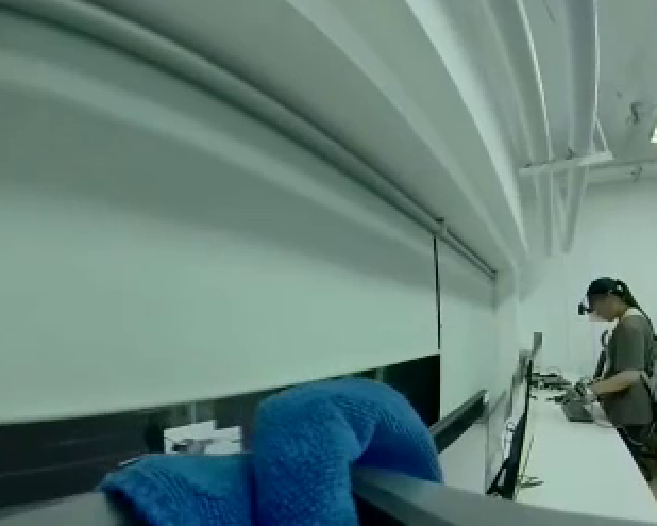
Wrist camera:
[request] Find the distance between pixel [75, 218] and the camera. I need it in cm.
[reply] 34.9
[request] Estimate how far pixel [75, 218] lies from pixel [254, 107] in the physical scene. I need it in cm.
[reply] 43.6
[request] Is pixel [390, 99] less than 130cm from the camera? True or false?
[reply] True.
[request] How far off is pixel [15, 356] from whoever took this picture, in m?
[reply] 0.261
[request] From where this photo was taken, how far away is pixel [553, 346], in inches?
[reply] 128.4
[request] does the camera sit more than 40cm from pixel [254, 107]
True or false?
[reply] True.
